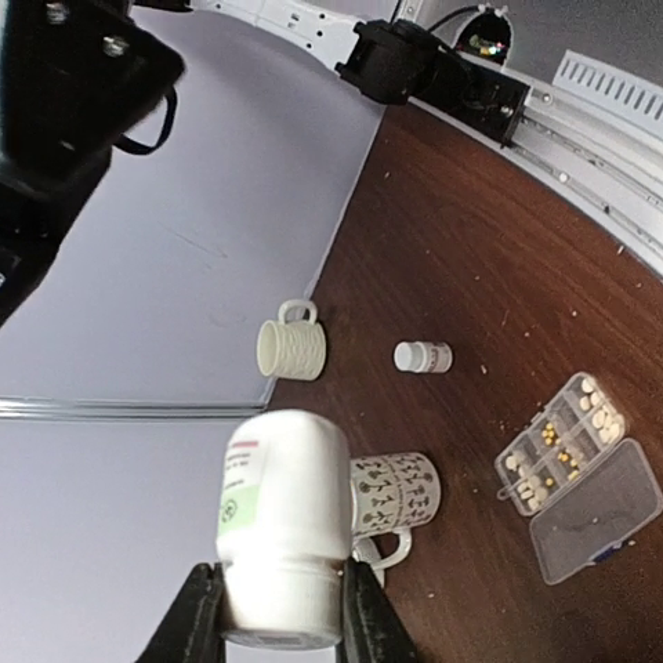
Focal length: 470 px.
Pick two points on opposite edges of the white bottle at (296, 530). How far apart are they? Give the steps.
Actual span ~ 2.7 cm
Edge pixels: (218, 530), (350, 530)
Span in pixels = 350 - 218 = 132 px
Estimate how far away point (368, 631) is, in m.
0.065
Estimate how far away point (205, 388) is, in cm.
98.8
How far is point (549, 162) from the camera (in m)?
0.355
